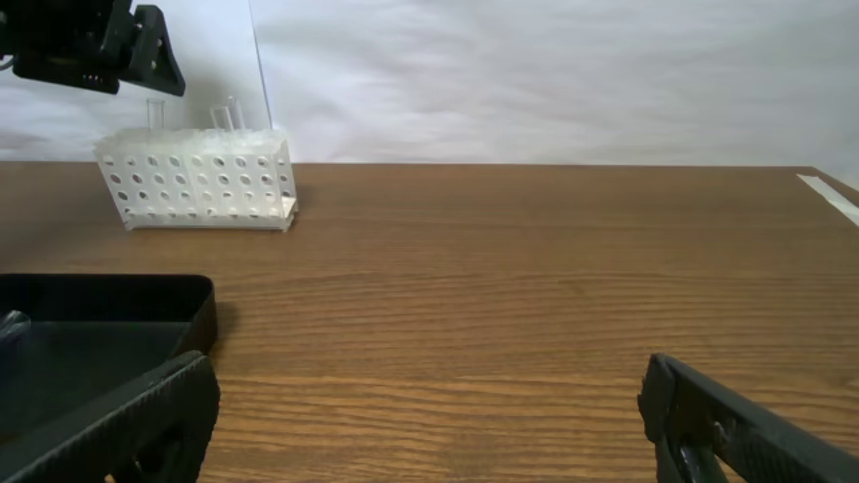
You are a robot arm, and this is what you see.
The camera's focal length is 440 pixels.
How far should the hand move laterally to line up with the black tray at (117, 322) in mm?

The left/right displacement of the black tray at (117, 322) relative to the tool tip is 251 mm left.

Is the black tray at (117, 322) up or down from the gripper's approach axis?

In the gripper frame, the vertical direction toward the black tray at (117, 322) is down.

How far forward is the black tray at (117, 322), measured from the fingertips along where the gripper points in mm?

Along the gripper's pointing direction, the black tray at (117, 322) lies ahead of the fingertips by 199 mm.

